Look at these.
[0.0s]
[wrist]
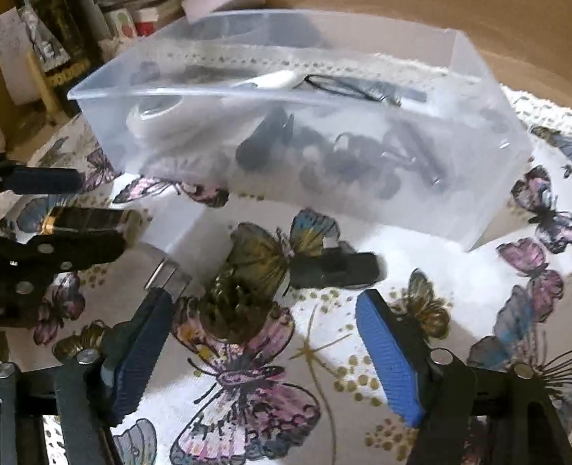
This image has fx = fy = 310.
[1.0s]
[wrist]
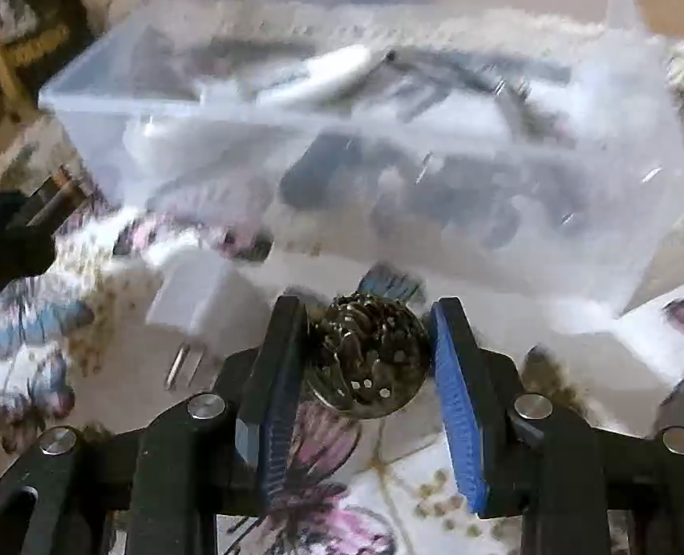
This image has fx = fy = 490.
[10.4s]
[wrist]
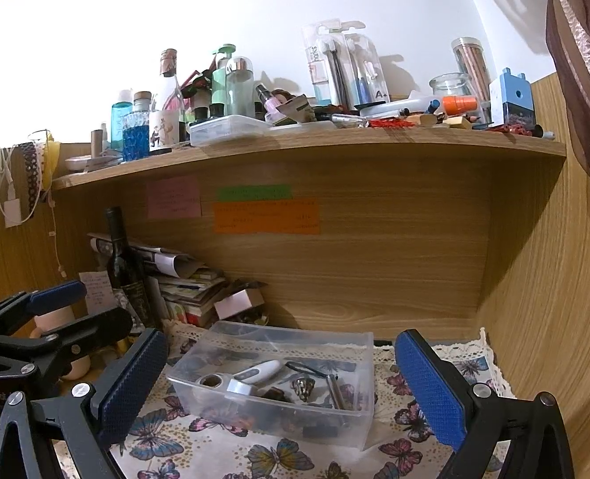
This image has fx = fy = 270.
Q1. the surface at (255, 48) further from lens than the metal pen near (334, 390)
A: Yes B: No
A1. A: Yes

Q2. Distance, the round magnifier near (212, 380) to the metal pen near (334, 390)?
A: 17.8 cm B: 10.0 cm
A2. A: 17.8 cm

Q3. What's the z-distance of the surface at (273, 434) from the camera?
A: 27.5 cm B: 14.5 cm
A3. A: 27.5 cm

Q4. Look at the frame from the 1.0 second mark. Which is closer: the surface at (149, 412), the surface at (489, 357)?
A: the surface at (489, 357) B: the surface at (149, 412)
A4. A: the surface at (489, 357)

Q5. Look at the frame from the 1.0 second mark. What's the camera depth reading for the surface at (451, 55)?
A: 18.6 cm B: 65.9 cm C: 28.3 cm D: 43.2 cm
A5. C: 28.3 cm

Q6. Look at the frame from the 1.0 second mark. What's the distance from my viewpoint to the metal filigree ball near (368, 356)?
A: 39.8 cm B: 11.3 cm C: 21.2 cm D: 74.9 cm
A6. B: 11.3 cm

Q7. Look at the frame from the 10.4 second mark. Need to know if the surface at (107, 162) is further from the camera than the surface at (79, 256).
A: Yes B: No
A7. B: No

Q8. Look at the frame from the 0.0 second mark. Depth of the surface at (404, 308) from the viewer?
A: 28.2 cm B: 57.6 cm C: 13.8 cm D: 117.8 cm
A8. C: 13.8 cm

